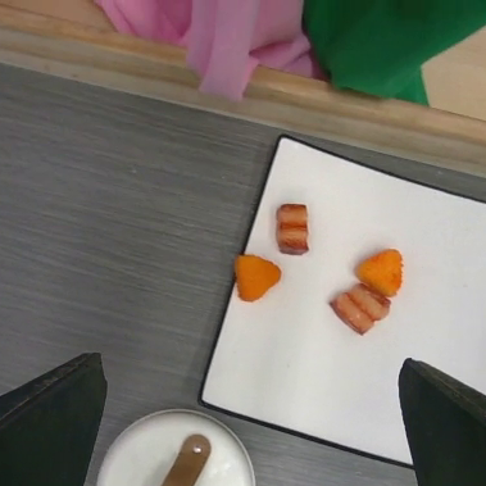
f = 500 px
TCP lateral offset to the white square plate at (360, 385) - right 8 centimeters
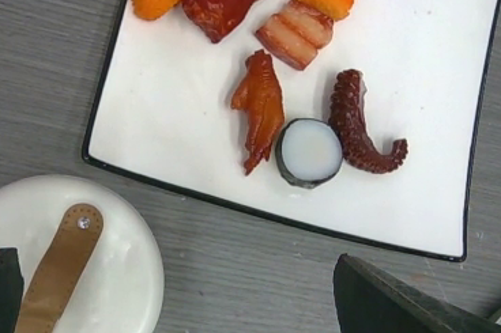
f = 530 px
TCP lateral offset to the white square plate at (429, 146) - right 14 centimeters
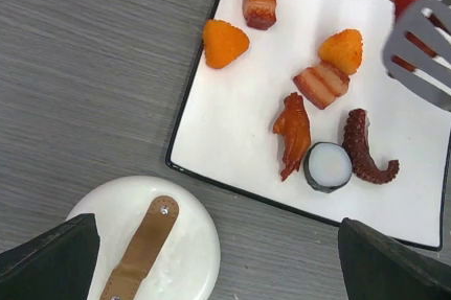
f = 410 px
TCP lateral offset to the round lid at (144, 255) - left 4 centimeters
